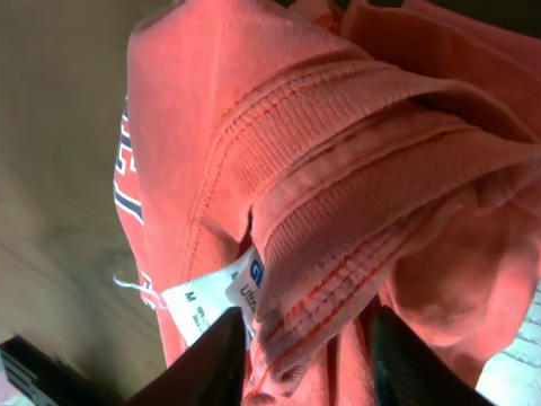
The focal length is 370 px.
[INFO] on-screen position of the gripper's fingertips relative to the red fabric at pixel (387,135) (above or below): below
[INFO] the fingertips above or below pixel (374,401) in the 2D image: above
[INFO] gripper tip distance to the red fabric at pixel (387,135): 5 centimetres
